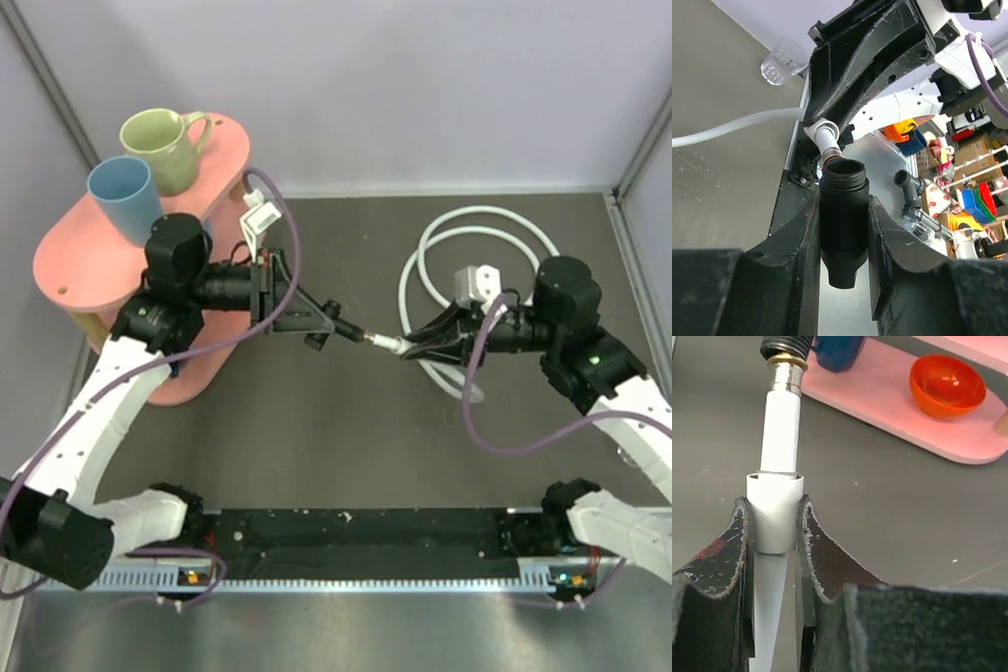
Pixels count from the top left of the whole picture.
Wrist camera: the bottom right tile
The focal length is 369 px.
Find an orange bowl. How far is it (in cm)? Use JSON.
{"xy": [947, 385], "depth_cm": 56.5}
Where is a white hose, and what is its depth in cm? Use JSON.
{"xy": [774, 503], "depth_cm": 13.6}
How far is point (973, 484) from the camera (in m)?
0.54
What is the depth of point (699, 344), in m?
0.65
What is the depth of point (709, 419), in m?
0.56
